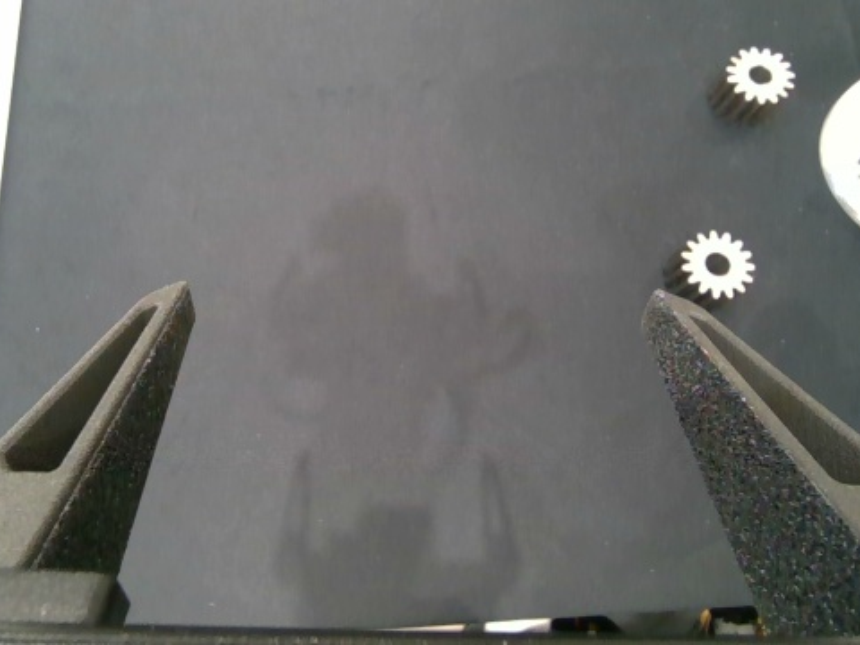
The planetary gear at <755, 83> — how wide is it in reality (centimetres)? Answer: Approximately 3.8 centimetres
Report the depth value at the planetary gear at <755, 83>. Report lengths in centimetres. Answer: Approximately 37.0 centimetres
